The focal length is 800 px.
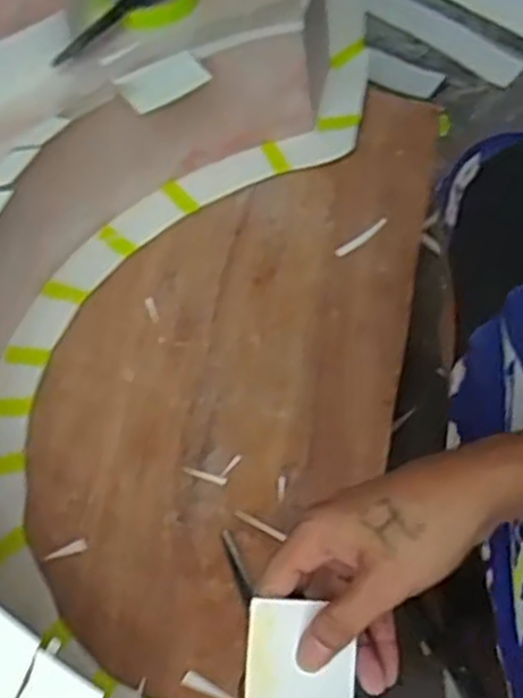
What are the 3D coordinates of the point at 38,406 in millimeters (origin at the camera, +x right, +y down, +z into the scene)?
(-193, 51, 696)

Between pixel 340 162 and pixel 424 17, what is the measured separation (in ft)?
2.02

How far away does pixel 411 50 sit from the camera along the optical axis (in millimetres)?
1273

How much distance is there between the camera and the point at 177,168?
83.4 cm

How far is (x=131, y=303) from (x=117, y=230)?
0.291ft

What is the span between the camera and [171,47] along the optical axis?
0.73 meters

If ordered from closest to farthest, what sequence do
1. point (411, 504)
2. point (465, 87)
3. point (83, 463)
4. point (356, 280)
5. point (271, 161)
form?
point (411, 504) → point (83, 463) → point (356, 280) → point (271, 161) → point (465, 87)

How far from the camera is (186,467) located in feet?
2.13

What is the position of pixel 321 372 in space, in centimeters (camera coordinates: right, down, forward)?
(5.4, 2.2, 69.9)

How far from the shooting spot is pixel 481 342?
0.49 m

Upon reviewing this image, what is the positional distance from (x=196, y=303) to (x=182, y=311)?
0.01m

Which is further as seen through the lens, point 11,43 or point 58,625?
point 11,43

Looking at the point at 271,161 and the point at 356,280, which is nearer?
the point at 356,280

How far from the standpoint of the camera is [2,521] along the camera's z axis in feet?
2.07

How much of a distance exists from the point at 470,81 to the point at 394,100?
0.46m

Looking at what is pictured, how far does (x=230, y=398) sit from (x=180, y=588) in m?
0.17

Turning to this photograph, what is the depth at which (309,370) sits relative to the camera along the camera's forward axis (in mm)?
700

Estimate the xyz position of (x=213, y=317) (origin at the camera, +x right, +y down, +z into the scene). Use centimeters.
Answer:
(-4.2, -2.8, 72.7)

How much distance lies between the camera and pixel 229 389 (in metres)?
0.68

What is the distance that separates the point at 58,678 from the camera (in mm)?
410

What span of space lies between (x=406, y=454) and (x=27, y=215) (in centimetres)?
47.9

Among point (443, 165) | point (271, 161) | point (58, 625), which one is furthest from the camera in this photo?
point (443, 165)

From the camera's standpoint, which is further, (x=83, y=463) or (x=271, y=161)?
(x=271, y=161)
